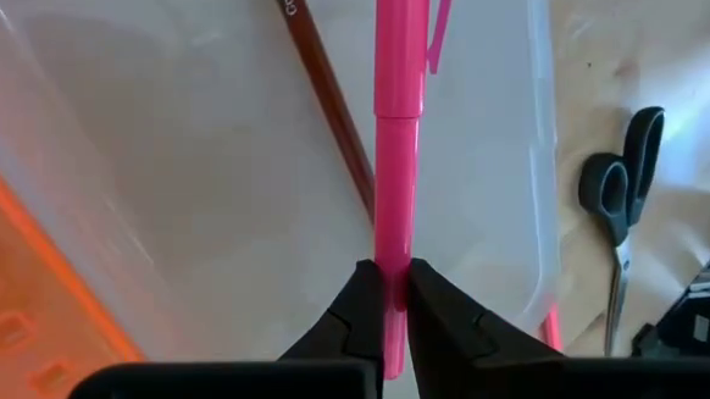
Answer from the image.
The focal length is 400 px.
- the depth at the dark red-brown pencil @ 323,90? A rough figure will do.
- 12cm
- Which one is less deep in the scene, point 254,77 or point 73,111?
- Point 73,111
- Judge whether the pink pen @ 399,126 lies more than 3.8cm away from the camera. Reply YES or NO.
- YES
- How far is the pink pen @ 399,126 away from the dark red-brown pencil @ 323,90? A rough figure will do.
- 5cm
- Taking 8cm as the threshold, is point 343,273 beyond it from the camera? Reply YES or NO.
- YES
